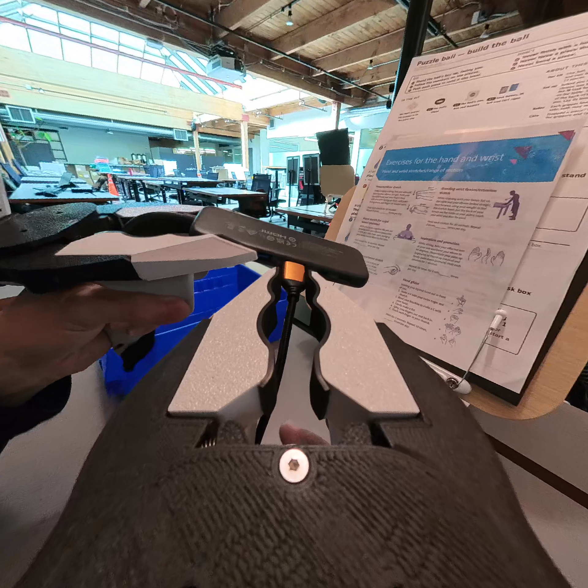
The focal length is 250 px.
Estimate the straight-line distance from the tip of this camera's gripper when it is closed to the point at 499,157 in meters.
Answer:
0.317

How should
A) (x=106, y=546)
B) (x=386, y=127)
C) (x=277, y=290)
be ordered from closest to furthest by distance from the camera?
1. (x=106, y=546)
2. (x=277, y=290)
3. (x=386, y=127)

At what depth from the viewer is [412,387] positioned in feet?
0.227

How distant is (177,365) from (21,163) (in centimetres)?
746.6

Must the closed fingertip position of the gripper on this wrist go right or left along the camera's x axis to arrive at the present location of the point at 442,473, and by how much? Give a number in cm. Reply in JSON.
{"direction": "right", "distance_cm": 3.1}

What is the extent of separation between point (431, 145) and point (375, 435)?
41.7 centimetres

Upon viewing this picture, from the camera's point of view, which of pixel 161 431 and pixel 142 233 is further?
pixel 142 233

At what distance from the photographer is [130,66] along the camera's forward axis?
4.968 m

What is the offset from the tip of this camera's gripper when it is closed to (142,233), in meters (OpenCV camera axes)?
(-0.107, -0.028, 0.021)

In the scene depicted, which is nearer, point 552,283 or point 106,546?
point 106,546

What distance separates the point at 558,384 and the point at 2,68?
7.628 metres

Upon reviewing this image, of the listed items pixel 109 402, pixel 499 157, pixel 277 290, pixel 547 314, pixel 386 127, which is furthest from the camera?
pixel 386 127

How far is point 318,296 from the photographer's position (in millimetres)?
109

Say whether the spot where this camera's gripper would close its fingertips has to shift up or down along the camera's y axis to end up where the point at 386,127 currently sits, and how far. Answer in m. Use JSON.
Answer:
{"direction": "up", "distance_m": 0.263}

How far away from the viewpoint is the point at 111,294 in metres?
0.151

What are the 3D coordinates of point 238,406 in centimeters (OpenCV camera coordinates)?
(-1.5, 3.0, 6.6)

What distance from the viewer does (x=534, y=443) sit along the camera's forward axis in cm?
31.7

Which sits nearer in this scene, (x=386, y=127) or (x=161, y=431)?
(x=161, y=431)

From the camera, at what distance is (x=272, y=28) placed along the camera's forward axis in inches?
178.17

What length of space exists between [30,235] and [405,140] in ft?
1.465

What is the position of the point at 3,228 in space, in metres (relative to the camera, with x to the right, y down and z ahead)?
(-0.168, -0.038, 0.143)

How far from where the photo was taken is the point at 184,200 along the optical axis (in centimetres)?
466.6

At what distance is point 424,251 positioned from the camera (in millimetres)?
326

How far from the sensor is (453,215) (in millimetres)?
311

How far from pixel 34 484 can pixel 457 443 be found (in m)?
0.396

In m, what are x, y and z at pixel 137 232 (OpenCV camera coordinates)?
(-0.109, -0.043, 0.172)

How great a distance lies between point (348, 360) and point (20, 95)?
774.6cm
